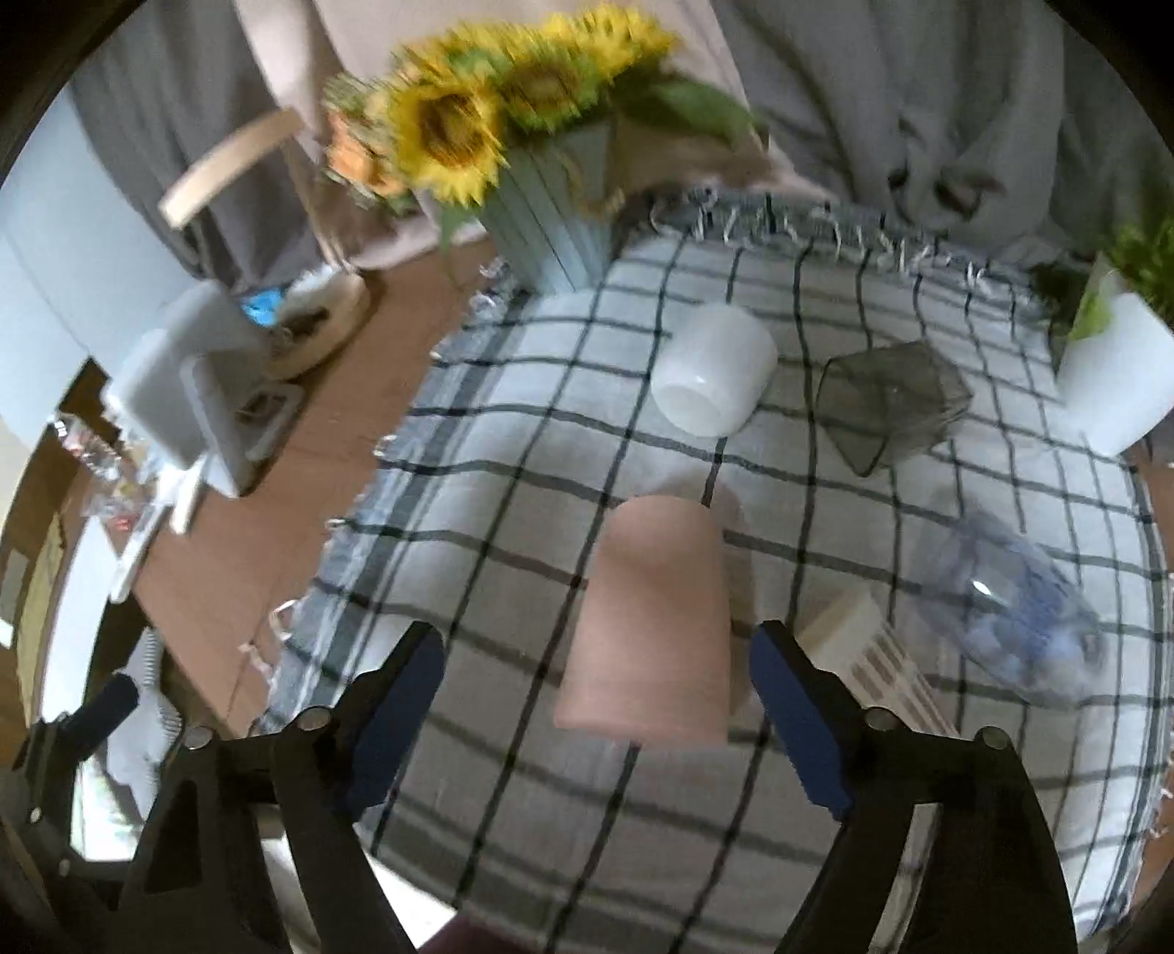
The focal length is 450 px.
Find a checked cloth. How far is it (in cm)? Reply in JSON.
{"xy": [569, 839], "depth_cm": 18.1}
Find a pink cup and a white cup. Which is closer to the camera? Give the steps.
Pink cup: pixel (646, 674), depth ≈ 16.0 cm
White cup: pixel (711, 376), depth ≈ 23.9 cm
Compare the depths: 16.0 < 23.9
Answer: pink cup
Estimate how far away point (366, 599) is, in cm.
27.0
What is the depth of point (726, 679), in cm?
17.0
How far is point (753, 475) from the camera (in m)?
0.264
